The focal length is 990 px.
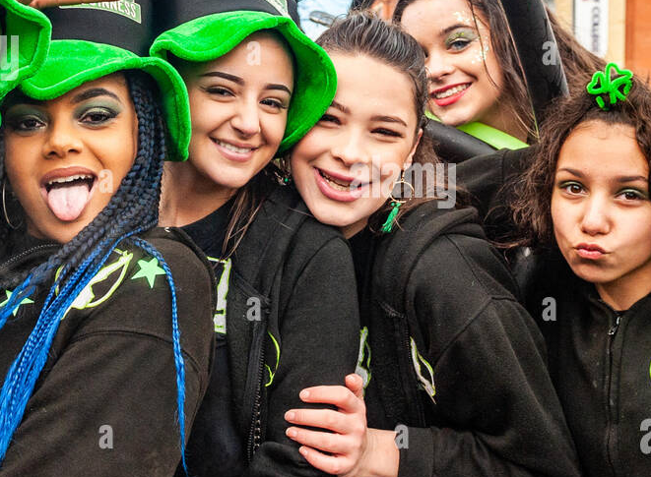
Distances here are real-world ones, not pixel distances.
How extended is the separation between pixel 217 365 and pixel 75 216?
1.29 ft

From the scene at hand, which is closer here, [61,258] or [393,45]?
[61,258]

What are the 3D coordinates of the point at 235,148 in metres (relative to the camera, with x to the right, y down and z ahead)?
(-0.18, -0.18, 2.02)

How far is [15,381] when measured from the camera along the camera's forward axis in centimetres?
171

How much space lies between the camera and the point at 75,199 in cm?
187

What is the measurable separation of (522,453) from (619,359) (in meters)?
0.31

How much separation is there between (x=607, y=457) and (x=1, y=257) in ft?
4.17

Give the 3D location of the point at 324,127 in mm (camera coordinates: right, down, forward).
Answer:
(-1, -239, 2127)

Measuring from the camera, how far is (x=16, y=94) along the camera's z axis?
187 cm

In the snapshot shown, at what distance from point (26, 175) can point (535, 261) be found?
113 cm

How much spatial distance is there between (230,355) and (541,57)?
0.91 metres

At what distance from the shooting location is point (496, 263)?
209 centimetres

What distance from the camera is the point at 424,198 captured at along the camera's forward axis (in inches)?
87.6

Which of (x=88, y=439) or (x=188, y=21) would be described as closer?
(x=88, y=439)

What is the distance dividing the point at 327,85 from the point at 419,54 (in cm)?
30

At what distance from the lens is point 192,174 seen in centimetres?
212

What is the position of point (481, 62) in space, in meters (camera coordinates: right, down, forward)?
(0.43, -0.48, 2.69)

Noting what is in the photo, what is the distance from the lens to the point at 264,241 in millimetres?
2036

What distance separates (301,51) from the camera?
205 cm

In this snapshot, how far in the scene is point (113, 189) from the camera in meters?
1.90
